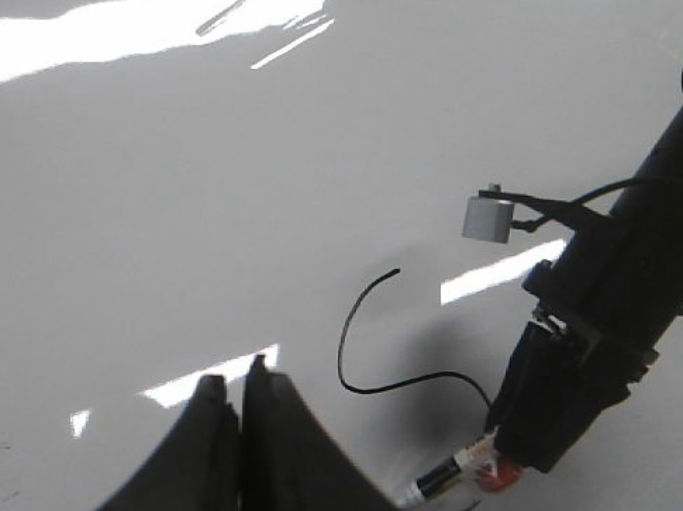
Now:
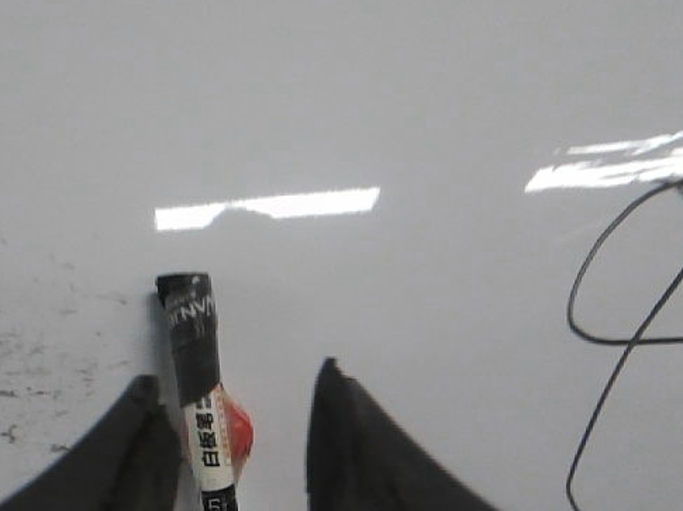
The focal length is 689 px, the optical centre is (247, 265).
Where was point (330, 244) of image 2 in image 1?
[156, 369]
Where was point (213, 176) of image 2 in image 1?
[60, 341]
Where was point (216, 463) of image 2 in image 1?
out of view
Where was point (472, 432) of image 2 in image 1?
hidden
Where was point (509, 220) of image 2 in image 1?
[279, 324]
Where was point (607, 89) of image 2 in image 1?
[321, 225]
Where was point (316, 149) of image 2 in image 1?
[131, 306]
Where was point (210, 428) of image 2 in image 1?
out of view
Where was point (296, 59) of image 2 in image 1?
[104, 250]
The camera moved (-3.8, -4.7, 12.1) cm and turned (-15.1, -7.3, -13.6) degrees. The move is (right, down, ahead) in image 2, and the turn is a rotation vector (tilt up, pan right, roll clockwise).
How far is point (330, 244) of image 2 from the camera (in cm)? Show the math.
Match in image 1: (156, 369)
Lens distortion: small
Without the rotation = (156, 369) rotated by (15.1, 7.3, 13.6) degrees = (244, 174)
Shift in x = 244 − 330 = -86 px
Pixels from centre = 244 − 247 = -3 px
Depth = (focal length × move right − pixels from centre × move ahead) / shift = (689 × (-3.8) − (-3) × 12.1) / (-86) = (-2618.2 − (-36.3)) / (-86) = -2581.9 / (-86) = 30.0 cm
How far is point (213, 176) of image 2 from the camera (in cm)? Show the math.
Match in image 1: (60, 341)
Lens distortion: small
Without the rotation = (60, 341) rotated by (15.1, 7.3, 13.6) degrees = (159, 125)
Shift in x = 159 − 213 = -54 px
Pixels from centre = 159 − 247 = -88 px
Depth = (focal length × move right − pixels from centre × move ahead) / shift = (689 × (-3.8) − (-88) × 12.1) / (-54) = (-2618.2 − (-1064.8)) / (-54) = -1553.4 / (-54) = 28.8 cm
